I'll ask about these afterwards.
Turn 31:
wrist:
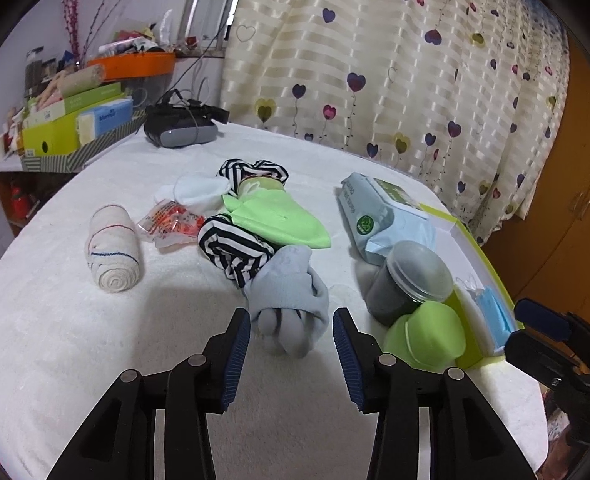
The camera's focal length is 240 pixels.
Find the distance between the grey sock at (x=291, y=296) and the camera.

0.146 meters

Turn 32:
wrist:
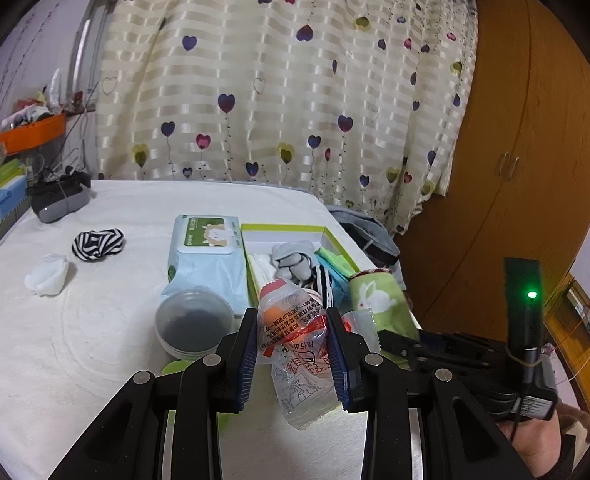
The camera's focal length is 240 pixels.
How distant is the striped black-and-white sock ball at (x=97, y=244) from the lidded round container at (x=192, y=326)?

0.224 meters

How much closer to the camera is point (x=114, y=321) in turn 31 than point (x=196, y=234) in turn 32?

0.122 meters

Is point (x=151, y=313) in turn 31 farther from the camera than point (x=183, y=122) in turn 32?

No

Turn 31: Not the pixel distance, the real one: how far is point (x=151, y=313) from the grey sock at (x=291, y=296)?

0.110 meters

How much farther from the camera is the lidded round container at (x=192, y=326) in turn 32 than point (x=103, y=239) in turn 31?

0.035 meters

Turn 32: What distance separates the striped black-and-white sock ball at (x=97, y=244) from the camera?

0.252 meters

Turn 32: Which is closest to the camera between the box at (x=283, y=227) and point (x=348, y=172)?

The box at (x=283, y=227)

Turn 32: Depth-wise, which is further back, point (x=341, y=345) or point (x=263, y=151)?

Point (x=263, y=151)

